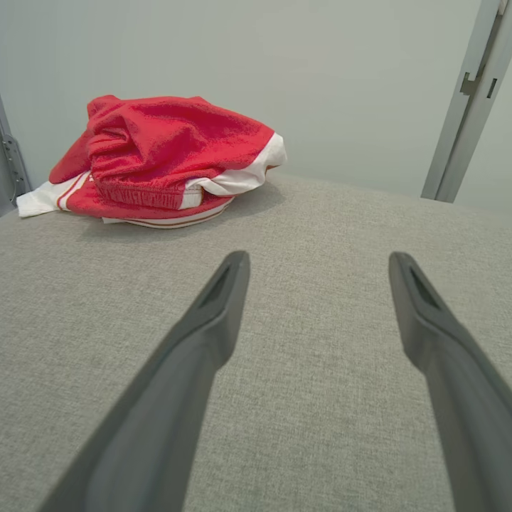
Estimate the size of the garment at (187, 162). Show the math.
Actual span ≈ 24.0 cm
Edges: (60, 159), (279, 165)
Span in the image = sqrt((279 - 60)^2 + (165 - 159)^2) = 219 px
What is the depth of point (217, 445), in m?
0.177
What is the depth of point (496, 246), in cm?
36.1
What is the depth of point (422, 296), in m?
0.090
